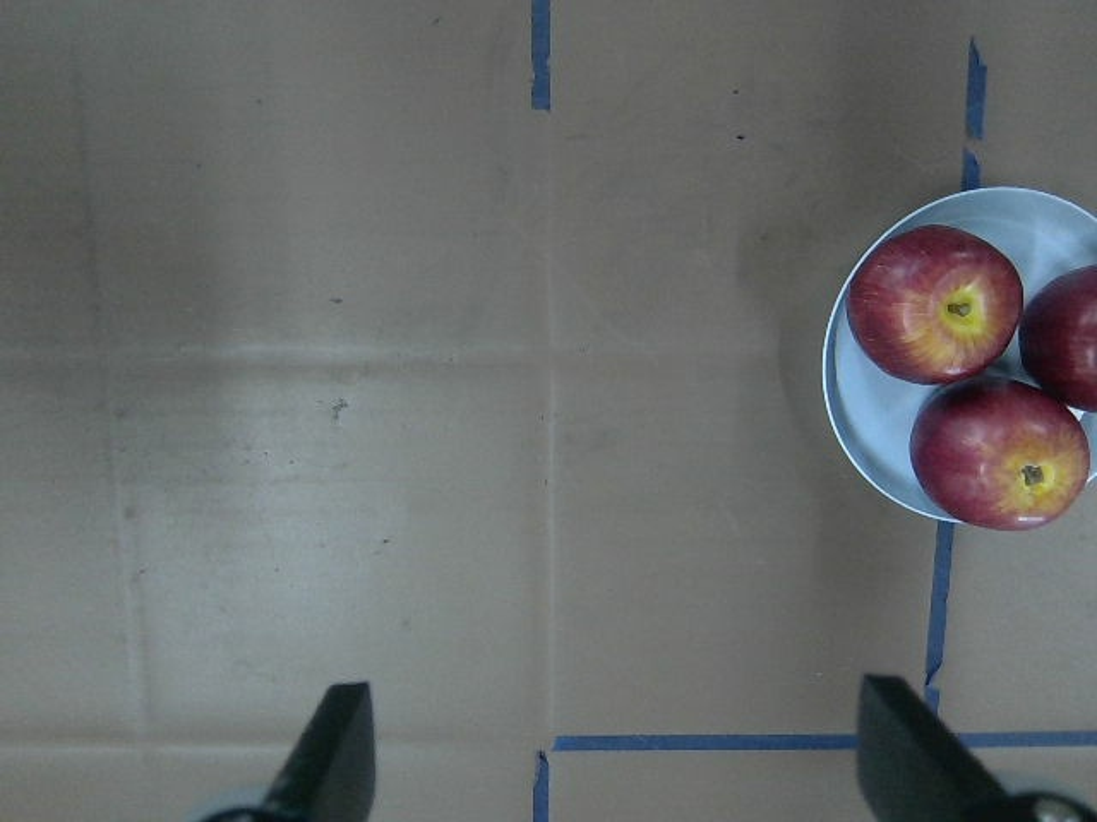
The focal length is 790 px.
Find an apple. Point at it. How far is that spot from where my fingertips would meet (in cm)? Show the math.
Where the fingertips would meet: at (612, 703), depth ≈ 16.0 cm
Apple: at (935, 303), depth ≈ 37.6 cm
Forward = object depth - fingertip depth = 37.6 - 16.0 = 21.6 cm
Right of the fingertips ≈ 16.8 cm
Down from the fingertips ≈ -10.8 cm
Distance = √(forward² + right² + down²) = √(21.6² + 16.8² + (-10.8)²) = 29.4 cm
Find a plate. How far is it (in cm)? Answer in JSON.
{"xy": [1049, 235], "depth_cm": 43.4}
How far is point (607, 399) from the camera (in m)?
0.45
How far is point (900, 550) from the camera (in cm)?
46.7
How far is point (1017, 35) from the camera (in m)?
0.42
